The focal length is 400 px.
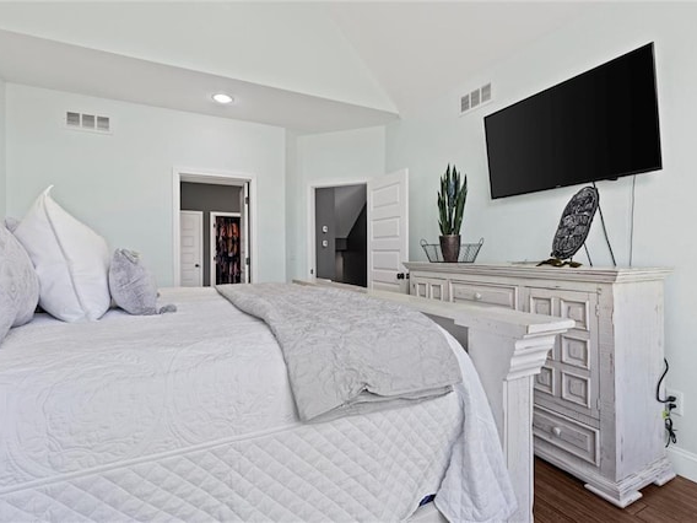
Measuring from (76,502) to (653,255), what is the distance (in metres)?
2.49

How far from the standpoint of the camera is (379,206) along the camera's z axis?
13.7 ft

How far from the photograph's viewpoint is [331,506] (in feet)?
3.08

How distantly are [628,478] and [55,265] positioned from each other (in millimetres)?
2405

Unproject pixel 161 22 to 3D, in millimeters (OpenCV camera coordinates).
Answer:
(-1409, -1803, 3038)

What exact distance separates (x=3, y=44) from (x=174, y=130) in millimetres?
1392

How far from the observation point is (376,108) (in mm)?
3964

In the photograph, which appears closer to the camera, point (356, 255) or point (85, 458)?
point (85, 458)

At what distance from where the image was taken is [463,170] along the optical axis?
341cm

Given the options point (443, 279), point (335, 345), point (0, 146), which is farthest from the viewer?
point (0, 146)

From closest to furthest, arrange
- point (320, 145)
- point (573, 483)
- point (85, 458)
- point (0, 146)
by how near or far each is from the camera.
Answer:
point (85, 458) < point (573, 483) < point (0, 146) < point (320, 145)

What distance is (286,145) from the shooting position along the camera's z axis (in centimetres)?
464

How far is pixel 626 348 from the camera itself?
5.71ft

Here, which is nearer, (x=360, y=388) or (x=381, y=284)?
(x=360, y=388)

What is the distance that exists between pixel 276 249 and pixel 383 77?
216 cm

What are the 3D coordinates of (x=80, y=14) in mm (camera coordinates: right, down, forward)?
(-1853, -1713, 2802)

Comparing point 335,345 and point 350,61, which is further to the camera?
point 350,61

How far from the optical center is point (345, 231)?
791 cm

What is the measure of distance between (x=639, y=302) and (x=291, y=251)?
11.9 ft

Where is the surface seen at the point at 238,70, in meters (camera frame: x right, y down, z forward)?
(-0.90, -1.58, 3.30)

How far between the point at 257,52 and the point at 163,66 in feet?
2.51

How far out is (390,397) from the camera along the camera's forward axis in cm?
98

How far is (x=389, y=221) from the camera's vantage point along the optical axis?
13.1 ft
